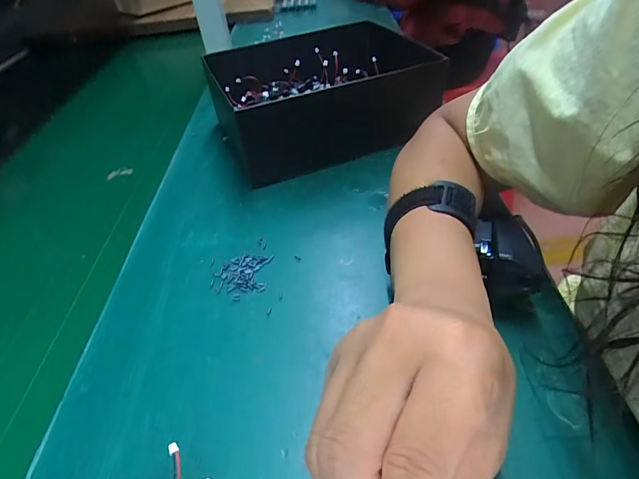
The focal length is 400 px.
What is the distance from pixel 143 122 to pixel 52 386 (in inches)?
31.02

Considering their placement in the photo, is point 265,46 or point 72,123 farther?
point 72,123

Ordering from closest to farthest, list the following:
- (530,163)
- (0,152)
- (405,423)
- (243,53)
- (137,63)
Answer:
(405,423)
(530,163)
(243,53)
(0,152)
(137,63)

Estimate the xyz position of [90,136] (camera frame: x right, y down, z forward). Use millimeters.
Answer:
(-716, -322, 1256)

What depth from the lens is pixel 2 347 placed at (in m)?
0.975

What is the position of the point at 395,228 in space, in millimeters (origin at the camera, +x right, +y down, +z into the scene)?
(50, -7, 264)

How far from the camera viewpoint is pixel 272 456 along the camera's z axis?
227mm

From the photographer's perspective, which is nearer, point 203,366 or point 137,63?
point 203,366

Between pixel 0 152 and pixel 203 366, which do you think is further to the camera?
pixel 0 152

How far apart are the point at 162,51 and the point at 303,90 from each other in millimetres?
713

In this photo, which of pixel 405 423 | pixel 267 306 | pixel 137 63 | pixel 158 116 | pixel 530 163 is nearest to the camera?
pixel 405 423

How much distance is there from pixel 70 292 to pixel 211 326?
1.008 metres

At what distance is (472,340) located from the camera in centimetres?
12.3

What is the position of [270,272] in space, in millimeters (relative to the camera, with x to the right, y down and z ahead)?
(-40, 27, 331)

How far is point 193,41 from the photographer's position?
956 millimetres

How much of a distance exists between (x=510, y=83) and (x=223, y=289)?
0.251 metres

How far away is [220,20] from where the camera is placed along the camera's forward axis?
2.038ft

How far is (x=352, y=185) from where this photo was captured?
1.350ft

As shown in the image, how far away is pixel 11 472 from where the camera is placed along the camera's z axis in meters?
0.979

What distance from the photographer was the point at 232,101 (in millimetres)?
511

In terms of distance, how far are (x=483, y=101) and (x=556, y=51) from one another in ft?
0.164

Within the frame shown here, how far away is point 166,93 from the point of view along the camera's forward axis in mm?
1137

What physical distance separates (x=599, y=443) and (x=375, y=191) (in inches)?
10.26
